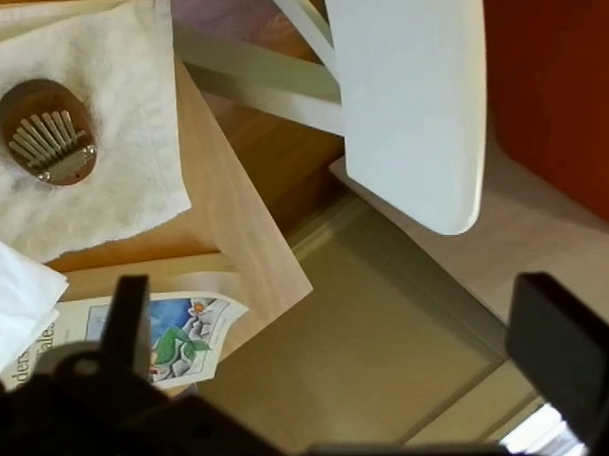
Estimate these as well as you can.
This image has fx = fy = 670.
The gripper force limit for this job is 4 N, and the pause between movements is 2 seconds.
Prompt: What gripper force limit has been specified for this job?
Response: The specified gripper force limit is 4 N.

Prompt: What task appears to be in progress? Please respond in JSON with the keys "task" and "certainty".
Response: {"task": "unclear; possibly manipulating items on a wooden table", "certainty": "low"}

Prompt: Need the closer of the folded cream towel located at (139, 128) and the white chair located at (404, 47) to the camera.
Response: the white chair

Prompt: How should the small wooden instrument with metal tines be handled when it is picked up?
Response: Grip the wooden body gently, avoiding the tines.

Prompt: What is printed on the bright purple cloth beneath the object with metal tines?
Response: The cloth is cream, not purple, and appears plain.

